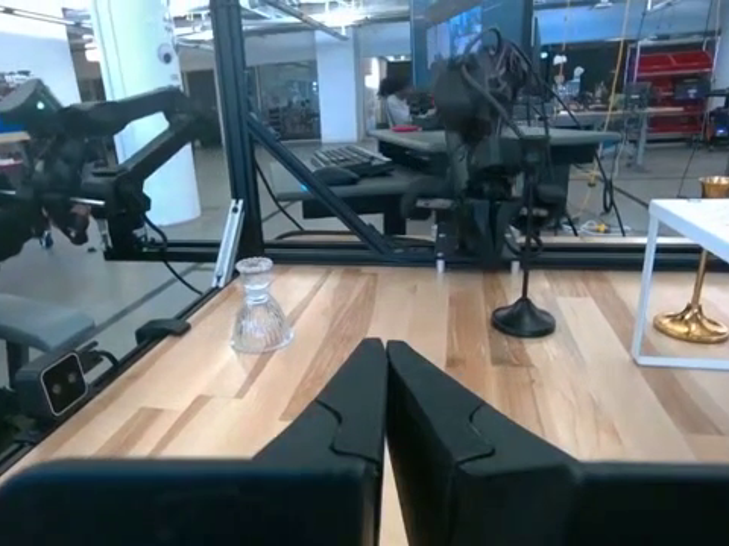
When you look at this photo, can you tell me which of the two, the point at (263, 166) or the point at (600, 322), is positioned farther away from the camera that took it?
A) the point at (263, 166)
B) the point at (600, 322)
Answer: A
Is the point at (281, 247) or is the point at (337, 363) the farther one from the camera?
A) the point at (337, 363)
B) the point at (281, 247)
Answer: B
Quick one: depth of the point at (691, 52)?
A) 3.952 m
B) 18.260 m
C) 8.495 m
Answer: A
